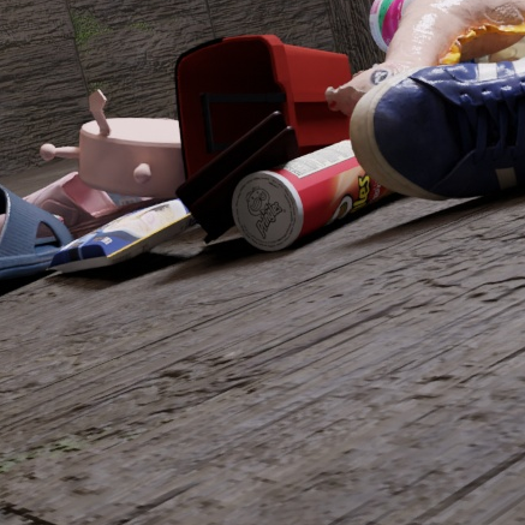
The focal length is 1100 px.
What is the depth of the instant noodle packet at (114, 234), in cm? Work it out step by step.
Opposite edges: (54, 270), (187, 208)
Real size: about 10.7 cm
Apparent size = sqrt((187 - 54)^2 + (270 - 208)^2) = 147 px
Distance from the camera = focal length * real size / apparent size = 1100 * 10.7 / 147 = 80.1 cm
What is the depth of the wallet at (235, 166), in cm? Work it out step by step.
Opposite edges: (193, 217), (294, 131)
Real size: about 9.1 cm
Apparent size = sqrt((294 - 193)^2 + (217 - 131)^2) = 133 px
Distance from the camera = focal length * real size / apparent size = 1100 * 9.1 / 133 = 75.3 cm
